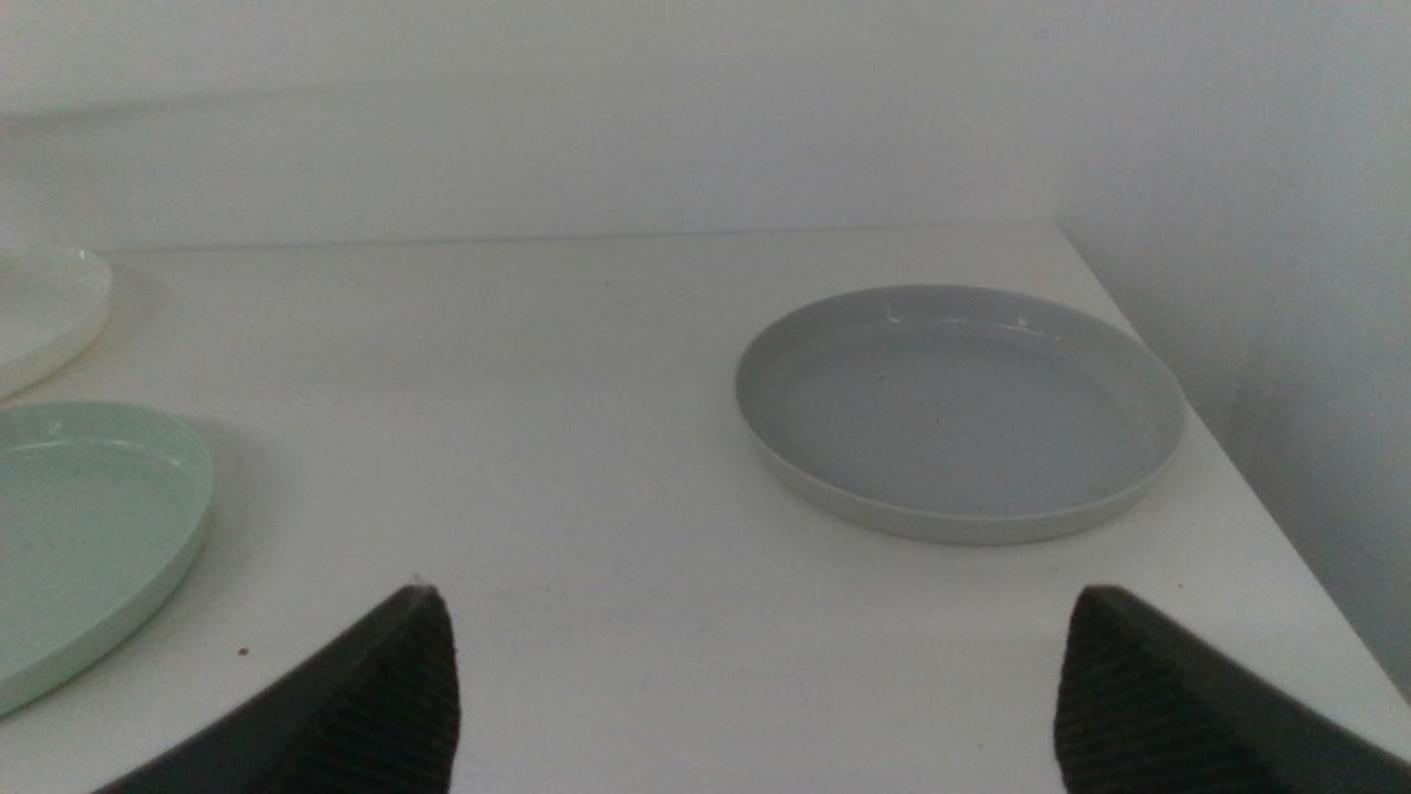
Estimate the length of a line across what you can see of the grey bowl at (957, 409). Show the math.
Actual span ≈ 17.9 cm
Opposite edges: (736, 392), (1179, 437)
Span in the image = √((1179 - 736)² + (437 - 392)²) = 445 px
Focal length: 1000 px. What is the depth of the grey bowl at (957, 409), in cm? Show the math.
Depth = focal length × actual span / span in the image = 1000 × 17.9 / 445 = 40.2 cm
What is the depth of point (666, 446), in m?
0.429
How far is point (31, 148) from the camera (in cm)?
60.3
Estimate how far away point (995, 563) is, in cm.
36.0
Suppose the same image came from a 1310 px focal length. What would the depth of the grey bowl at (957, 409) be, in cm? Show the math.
Depth = focal length × actual span / span in the image = 1310 × 17.9 / 445 = 52.7 cm
